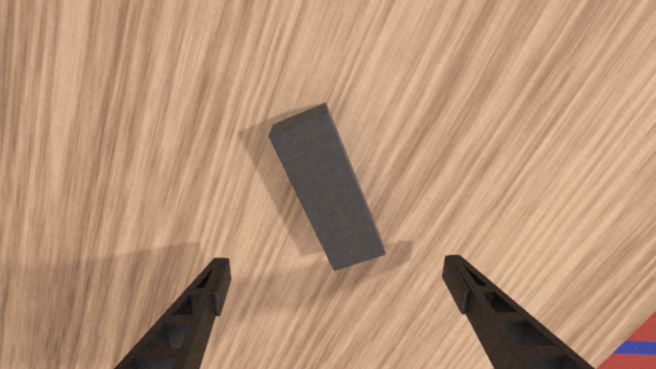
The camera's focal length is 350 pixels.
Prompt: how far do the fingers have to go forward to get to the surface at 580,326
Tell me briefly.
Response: That'd be 17 mm.

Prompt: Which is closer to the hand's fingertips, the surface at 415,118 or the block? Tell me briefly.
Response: That would be the block.

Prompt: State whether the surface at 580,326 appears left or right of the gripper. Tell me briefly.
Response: The surface at 580,326? right.

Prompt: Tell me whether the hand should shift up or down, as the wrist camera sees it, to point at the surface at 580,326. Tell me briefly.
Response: Move down in the image.

